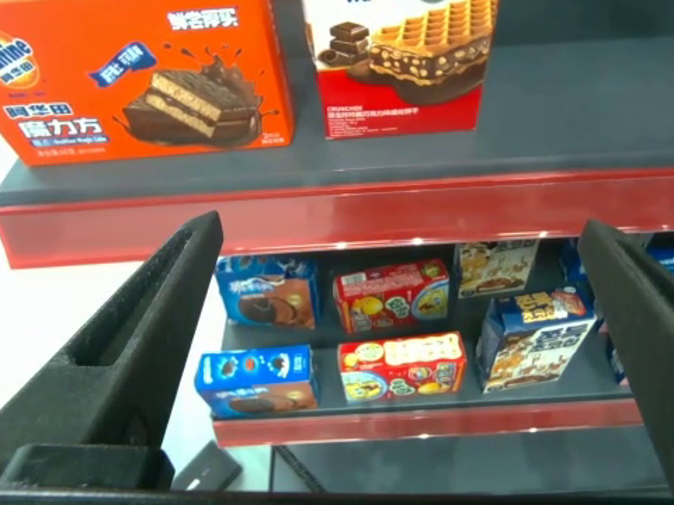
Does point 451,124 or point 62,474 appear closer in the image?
point 62,474

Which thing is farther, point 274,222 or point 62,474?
point 274,222

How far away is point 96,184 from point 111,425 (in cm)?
22.6

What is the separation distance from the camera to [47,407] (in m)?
0.074

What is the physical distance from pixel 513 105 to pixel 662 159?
93 millimetres

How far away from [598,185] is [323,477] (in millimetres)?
748

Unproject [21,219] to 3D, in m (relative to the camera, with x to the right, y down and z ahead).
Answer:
(-0.179, -0.019, 0.270)

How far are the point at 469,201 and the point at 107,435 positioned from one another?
229 millimetres

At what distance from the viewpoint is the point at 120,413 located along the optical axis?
7.9cm

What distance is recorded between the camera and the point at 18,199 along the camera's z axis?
0.272 m

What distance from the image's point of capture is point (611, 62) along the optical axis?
319 mm

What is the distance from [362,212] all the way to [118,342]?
7.55 inches

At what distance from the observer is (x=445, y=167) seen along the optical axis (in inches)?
10.29

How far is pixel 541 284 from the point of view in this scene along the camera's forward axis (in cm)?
63.6

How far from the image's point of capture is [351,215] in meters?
0.269

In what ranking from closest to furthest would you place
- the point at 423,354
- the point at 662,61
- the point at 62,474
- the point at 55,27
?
the point at 62,474, the point at 55,27, the point at 662,61, the point at 423,354

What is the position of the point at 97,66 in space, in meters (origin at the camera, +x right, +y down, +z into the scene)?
(-0.118, -0.092, 0.234)

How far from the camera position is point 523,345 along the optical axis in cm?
48.4

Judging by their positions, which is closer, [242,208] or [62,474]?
[62,474]

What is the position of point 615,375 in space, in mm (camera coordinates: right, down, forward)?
(348, 153, 549)

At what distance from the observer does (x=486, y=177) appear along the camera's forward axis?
261 mm

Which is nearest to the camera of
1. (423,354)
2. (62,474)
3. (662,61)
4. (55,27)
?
(62,474)

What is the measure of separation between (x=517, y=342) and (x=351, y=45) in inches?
14.52
